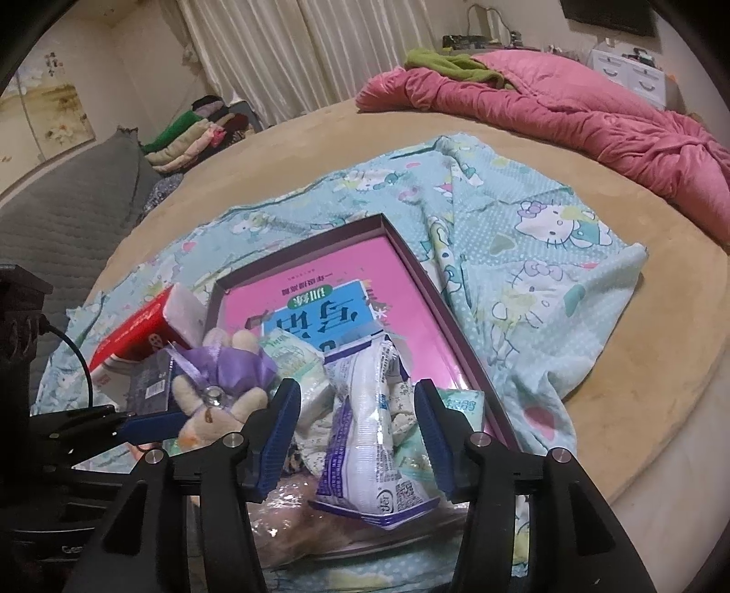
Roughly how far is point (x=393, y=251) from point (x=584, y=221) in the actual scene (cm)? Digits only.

24.2

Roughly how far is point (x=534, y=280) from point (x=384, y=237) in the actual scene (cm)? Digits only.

17.3

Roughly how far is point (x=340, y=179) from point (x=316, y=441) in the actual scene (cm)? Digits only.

46.0

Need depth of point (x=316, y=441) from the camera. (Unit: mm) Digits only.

171

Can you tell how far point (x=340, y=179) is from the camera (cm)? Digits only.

48.7

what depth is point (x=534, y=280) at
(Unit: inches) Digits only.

8.7

